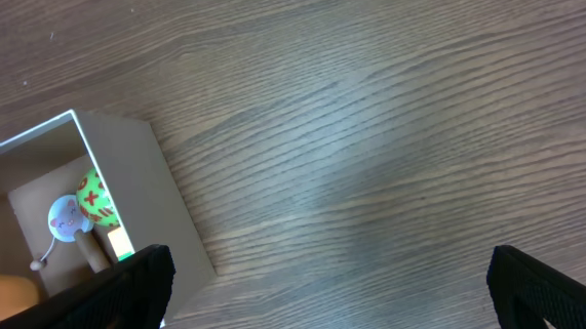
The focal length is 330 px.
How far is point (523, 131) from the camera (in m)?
0.337
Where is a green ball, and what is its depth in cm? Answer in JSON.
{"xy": [96, 207], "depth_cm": 29.8}
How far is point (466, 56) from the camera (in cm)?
34.4
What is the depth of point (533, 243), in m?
0.333
